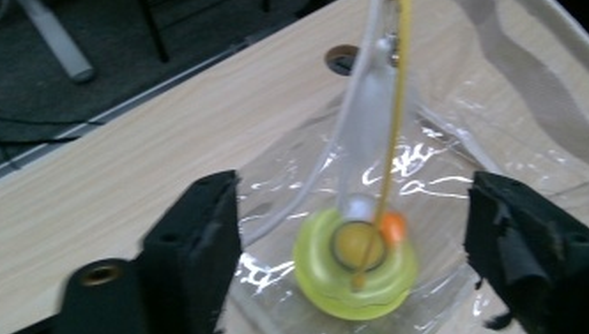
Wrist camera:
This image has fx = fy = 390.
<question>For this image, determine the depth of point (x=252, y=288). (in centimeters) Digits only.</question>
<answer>29.2</answer>
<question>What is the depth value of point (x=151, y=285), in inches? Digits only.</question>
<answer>2.7</answer>
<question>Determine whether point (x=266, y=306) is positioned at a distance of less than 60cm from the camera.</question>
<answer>Yes</answer>
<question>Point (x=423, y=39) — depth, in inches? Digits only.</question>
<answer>17.3</answer>
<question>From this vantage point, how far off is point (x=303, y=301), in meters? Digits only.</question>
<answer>0.287</answer>
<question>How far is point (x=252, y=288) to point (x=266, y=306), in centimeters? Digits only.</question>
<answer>1.7</answer>
